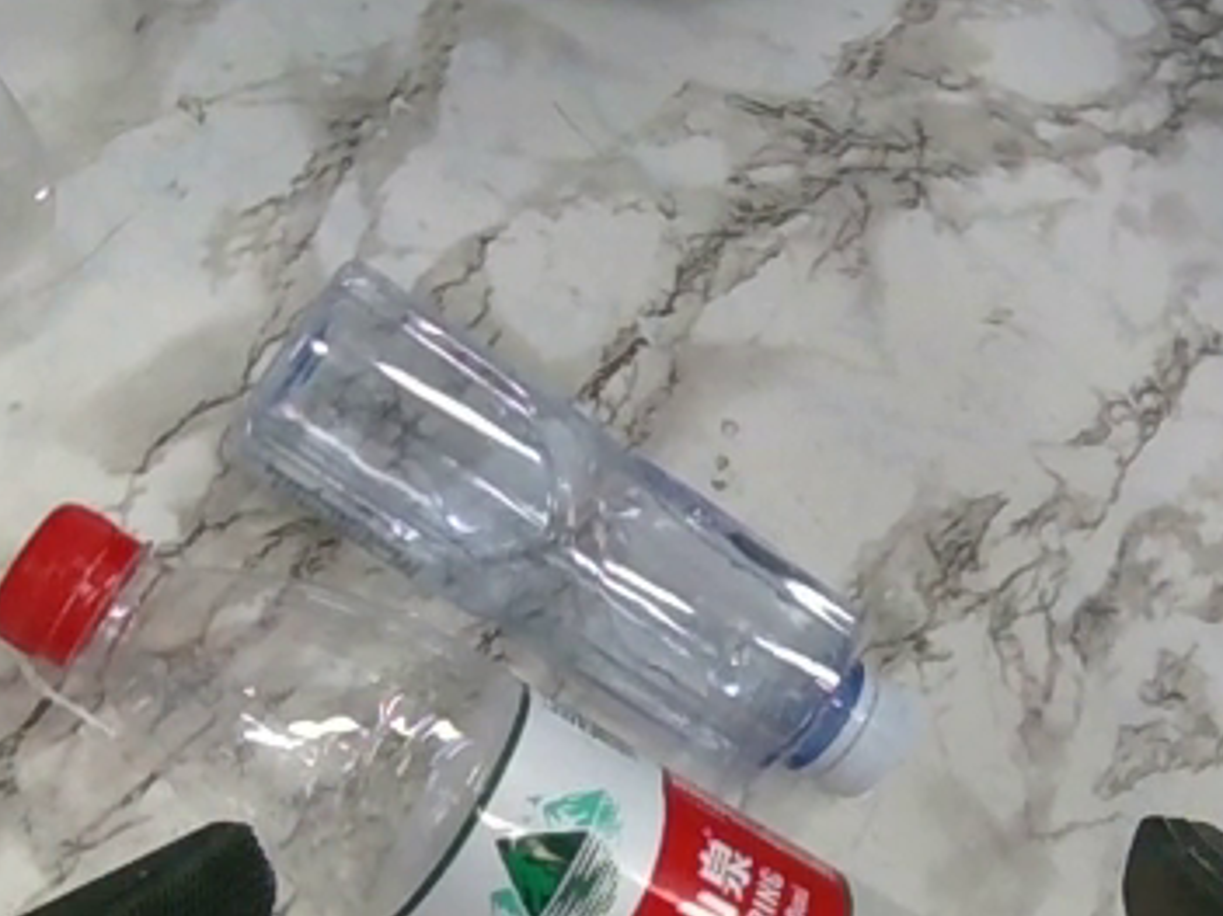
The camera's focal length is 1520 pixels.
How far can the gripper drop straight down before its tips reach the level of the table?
The drop is 22.3cm.
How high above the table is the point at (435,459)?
Its height is 3.0cm.
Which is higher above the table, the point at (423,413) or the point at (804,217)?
The point at (423,413) is higher.
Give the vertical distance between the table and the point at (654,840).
Its height is 6.3cm.
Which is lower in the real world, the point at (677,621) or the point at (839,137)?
The point at (839,137) is lower.
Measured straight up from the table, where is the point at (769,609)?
It's 4.2cm up.
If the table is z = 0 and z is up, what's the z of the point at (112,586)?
Its height is 4.0cm.
